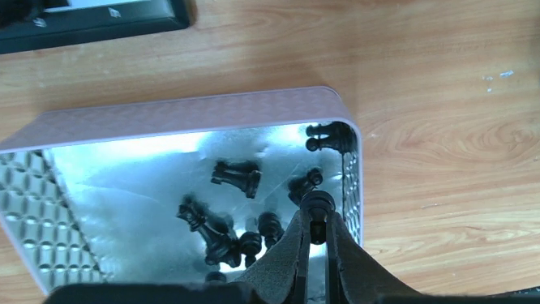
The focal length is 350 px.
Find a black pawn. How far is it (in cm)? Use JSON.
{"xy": [302, 184], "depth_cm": 22.9}
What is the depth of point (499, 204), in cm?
27.2
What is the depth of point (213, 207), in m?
0.228
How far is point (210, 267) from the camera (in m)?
0.253
